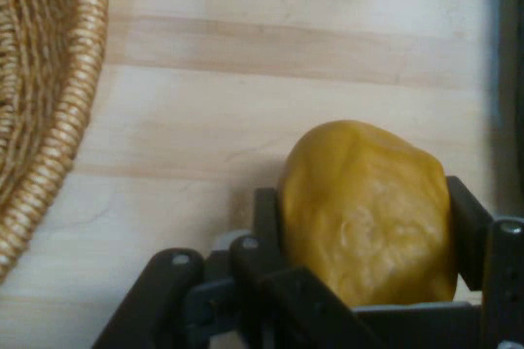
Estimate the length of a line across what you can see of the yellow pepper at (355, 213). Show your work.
Physical span ≈ 4.5 cm
Endpoints: (282, 219), (449, 207)
Span in pixels = √((449 - 282)² + (219 - 207)²) = 167 px
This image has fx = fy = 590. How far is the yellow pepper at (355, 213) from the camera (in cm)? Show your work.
Depth = focal length × physical span / span in pixels = 590 × 4.5 / 167 = 15.9 cm
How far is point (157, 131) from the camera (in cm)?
24.4
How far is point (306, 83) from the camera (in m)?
0.251
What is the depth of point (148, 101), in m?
0.247
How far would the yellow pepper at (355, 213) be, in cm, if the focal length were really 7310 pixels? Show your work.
Depth = focal length × physical span / span in pixels = 7310 × 4.5 / 167 = 197.0 cm
